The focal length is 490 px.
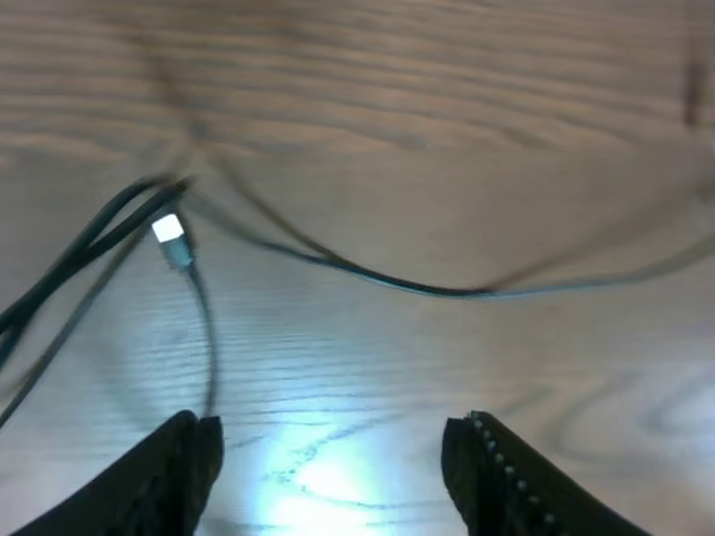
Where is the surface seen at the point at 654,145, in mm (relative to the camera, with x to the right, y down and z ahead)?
(222, -92, 370)

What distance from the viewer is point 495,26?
0.321 meters

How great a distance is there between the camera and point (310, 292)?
31.2 cm

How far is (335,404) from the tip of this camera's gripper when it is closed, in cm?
24.1

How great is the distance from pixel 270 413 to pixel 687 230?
34.9cm

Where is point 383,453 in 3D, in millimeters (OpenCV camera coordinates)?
(18, 132, 344)

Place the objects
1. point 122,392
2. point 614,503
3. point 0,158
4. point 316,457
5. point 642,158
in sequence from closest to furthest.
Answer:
point 0,158 < point 122,392 < point 316,457 < point 642,158 < point 614,503

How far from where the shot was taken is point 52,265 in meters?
0.266

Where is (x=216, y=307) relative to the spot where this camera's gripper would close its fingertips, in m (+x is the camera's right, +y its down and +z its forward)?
(-0.082, -0.009, 0.201)

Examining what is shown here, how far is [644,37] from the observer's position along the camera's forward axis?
0.354 m

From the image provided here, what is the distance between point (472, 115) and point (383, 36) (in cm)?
7.8

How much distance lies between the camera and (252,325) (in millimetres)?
304

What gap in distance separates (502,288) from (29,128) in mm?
312

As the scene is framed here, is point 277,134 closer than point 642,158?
Yes

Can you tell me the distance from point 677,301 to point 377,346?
0.832 feet

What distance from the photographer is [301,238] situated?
12.00 inches

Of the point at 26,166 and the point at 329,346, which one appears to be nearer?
the point at 26,166

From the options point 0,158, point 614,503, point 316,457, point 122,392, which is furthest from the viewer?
point 614,503

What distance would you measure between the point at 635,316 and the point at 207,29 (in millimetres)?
369

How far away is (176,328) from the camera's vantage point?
0.955ft

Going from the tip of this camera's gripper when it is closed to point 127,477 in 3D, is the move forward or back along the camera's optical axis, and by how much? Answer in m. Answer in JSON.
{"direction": "back", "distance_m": 0.029}

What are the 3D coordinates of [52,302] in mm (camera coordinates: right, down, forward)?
(-176, 20, 269)

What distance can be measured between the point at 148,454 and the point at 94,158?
0.794 ft

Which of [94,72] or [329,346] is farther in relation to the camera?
[329,346]

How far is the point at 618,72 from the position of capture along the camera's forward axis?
352 millimetres

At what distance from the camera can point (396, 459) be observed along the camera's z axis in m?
0.348

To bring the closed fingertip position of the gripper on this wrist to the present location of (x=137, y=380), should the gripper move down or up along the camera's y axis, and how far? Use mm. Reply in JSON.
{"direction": "down", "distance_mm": 35}
